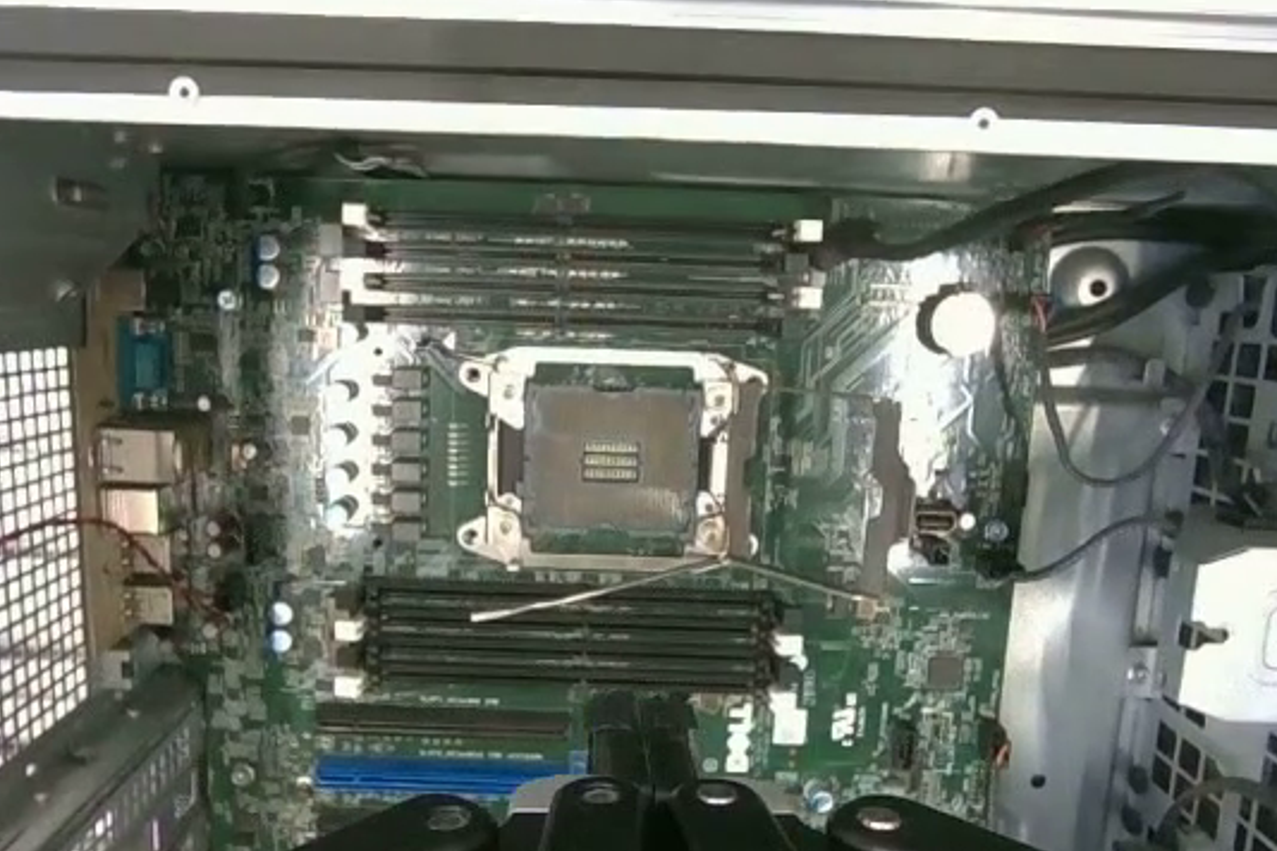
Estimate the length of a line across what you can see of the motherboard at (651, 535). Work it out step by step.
Real size ≈ 29.9 cm
Edges: (115, 519), (1014, 547)
Size in the image = √((1014 − 115)² + (547 − 519)²) = 899 px
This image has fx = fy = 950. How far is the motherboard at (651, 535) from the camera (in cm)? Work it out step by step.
Distance from the camera = focal length × real size / size in the image = 950 × 29.9 / 899 = 31.6 cm
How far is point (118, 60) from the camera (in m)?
0.160
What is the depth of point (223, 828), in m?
0.342
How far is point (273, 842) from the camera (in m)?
0.342
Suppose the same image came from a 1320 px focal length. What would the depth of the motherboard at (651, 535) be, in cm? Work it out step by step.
Distance from the camera = focal length × real size / size in the image = 1320 × 29.9 / 899 = 43.9 cm
